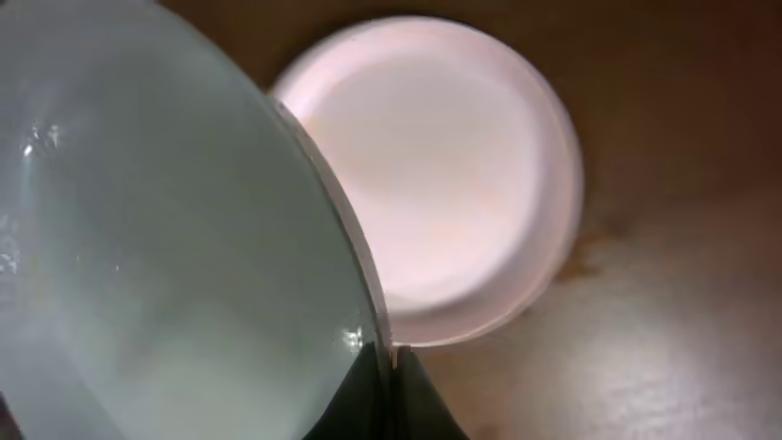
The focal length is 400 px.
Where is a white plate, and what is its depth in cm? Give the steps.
Location: (430, 114)
Endpoints: (355, 210), (564, 109)
Span in pixels = √((564 − 355)² + (210 − 109)²) = 232 px
Physical span ≈ 13.7 cm
Depth = focal length × physical span ÷ span in pixels = 400 × 13.7 ÷ 232 = 23.6 cm
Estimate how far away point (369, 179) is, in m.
0.250
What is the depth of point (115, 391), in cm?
15.6
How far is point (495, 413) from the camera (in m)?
0.264
